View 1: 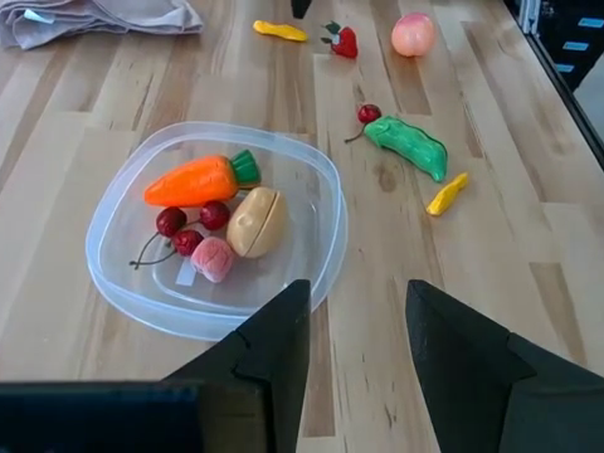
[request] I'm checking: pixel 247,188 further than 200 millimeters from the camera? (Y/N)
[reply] Y.
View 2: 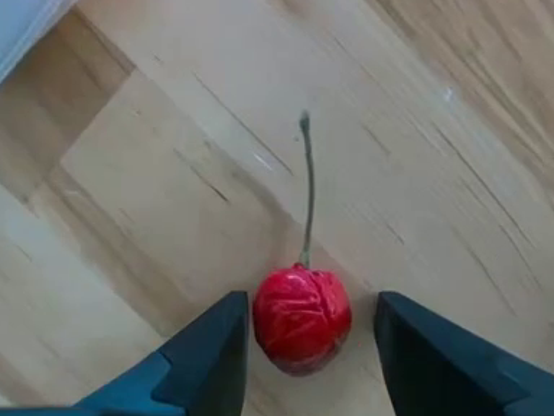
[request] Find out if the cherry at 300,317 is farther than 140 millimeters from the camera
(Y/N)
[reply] N.
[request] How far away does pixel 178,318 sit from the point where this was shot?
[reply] ~115 millimeters.
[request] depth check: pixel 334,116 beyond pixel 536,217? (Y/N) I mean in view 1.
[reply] Y.
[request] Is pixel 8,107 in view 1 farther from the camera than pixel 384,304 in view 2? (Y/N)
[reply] Y.
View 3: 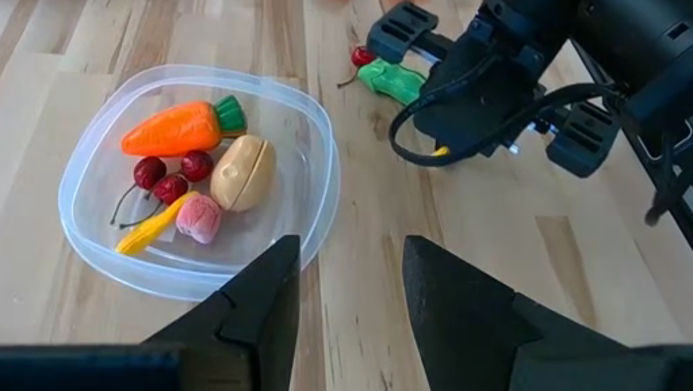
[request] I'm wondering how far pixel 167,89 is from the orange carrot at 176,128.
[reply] ~93 millimeters.
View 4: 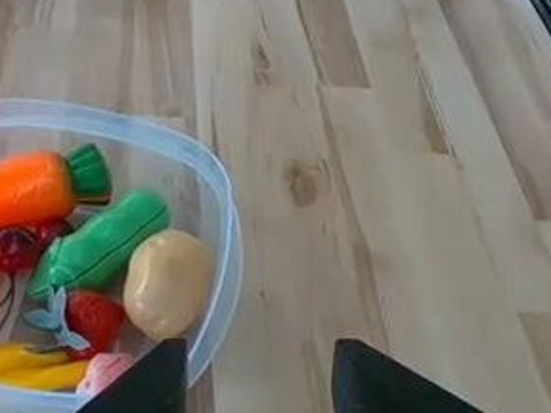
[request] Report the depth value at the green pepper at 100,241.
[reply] ~310 millimeters.
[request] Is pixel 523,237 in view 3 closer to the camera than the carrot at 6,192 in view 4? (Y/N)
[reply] N.
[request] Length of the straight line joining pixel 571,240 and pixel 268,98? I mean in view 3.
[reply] ~285 millimeters.
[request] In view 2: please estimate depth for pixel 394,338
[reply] ~92 millimeters.
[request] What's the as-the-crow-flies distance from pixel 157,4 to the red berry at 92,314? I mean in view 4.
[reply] ~306 millimeters.
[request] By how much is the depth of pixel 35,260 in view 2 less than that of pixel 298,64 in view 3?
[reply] 313 millimeters.
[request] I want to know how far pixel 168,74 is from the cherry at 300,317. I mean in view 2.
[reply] ~63 millimeters.
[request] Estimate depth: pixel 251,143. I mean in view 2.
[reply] ~110 millimeters.
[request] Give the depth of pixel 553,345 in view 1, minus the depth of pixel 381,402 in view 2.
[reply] 192 millimeters.
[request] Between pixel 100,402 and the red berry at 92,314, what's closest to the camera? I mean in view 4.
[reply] Pixel 100,402.
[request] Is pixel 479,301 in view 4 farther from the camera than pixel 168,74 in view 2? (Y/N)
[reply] Y.
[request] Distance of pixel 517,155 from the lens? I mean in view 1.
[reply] ~434 millimeters.
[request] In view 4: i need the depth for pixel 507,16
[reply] ~598 millimeters.
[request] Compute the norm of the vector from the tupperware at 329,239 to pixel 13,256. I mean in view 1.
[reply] ~243 millimeters.
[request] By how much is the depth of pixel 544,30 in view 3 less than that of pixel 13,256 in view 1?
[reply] 48 millimeters.
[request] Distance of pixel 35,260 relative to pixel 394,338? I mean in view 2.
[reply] ~89 millimeters.
